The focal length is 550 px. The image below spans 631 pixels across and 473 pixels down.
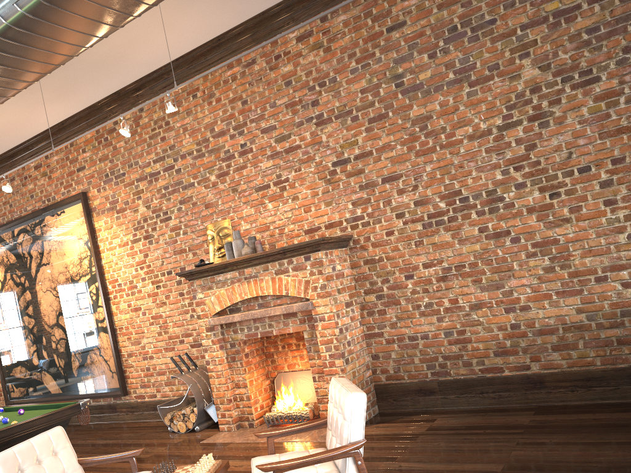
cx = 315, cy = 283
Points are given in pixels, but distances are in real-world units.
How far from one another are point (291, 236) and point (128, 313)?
9.84 ft

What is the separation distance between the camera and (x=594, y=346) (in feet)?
15.3

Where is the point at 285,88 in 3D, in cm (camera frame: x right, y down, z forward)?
(-33, -212, 595)

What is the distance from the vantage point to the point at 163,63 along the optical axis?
6.53 m

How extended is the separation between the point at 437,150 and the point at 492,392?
2.33 metres

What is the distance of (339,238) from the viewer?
5.49 m

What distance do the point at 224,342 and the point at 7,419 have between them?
2.25 metres

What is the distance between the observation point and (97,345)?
318 inches

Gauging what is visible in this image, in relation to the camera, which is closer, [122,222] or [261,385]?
[261,385]

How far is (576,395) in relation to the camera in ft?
15.6

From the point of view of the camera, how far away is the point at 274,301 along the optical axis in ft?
19.1

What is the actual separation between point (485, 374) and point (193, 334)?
147 inches

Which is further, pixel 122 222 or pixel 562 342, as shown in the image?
pixel 122 222

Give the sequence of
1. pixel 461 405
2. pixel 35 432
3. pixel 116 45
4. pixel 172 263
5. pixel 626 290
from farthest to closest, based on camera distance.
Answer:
1. pixel 172 263
2. pixel 116 45
3. pixel 461 405
4. pixel 35 432
5. pixel 626 290

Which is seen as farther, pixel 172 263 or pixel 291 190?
pixel 172 263

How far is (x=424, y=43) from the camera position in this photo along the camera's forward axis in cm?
511

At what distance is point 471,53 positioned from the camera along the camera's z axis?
16.1ft

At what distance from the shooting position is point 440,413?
5299 millimetres

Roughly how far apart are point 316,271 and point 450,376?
1672mm

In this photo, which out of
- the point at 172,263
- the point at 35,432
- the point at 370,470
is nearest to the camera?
the point at 370,470

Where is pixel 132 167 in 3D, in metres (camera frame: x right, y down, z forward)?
(-2.46, -1.56, 7.34)

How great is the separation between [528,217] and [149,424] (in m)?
5.59

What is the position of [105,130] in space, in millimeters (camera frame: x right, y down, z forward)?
(-2892, -2100, 7531)
